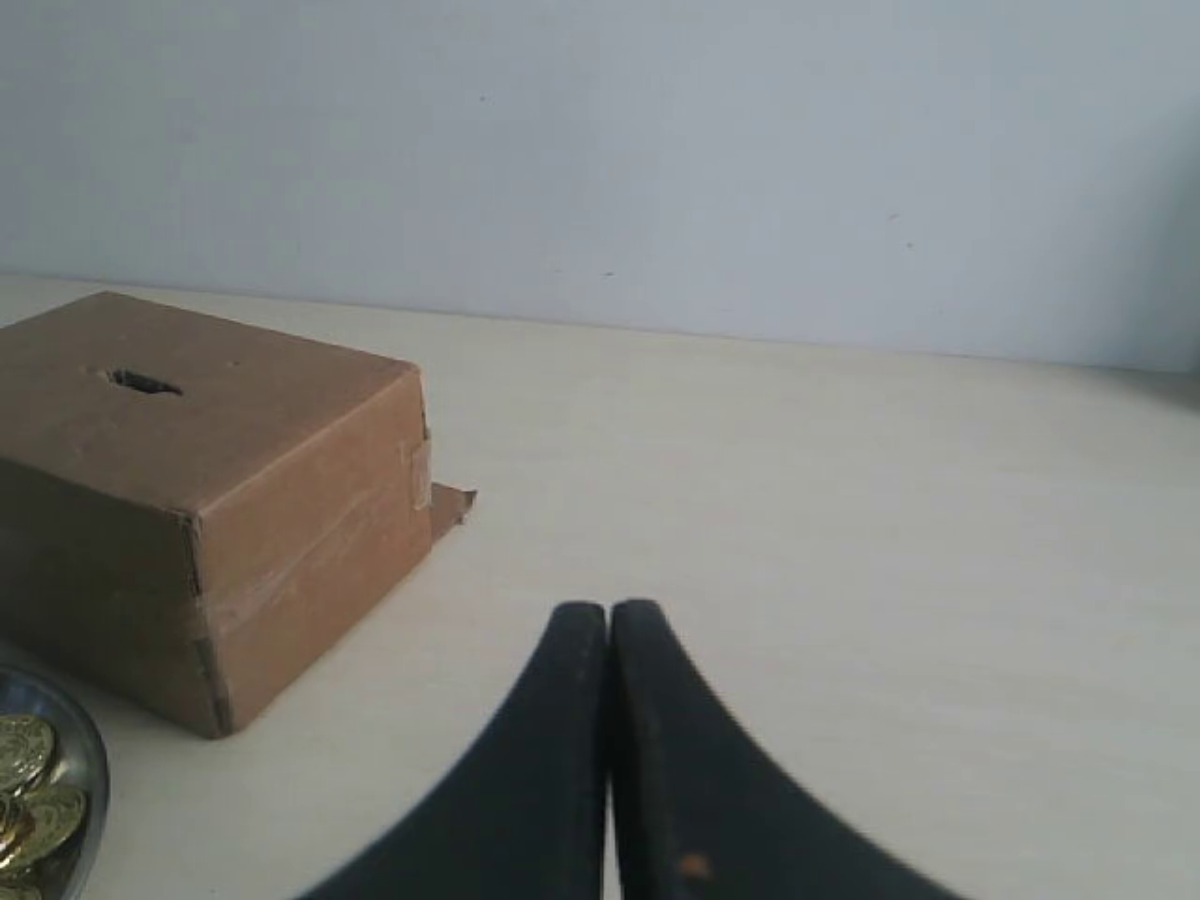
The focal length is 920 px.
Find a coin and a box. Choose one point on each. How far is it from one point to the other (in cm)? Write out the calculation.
Coin: pixel (34, 730), depth ≈ 35.7 cm
Box: pixel (218, 495), depth ≈ 32.1 cm
Gap across the image ≈ 12.6 cm
Depth gap = 35.7 − 32.1 = 3.6 cm
Total distance = √(gap across the image² + depth gap²) = √(12.6² + 3.6²) = 13.1 cm
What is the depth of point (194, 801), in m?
0.34
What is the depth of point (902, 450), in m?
0.56
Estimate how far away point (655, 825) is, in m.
0.07
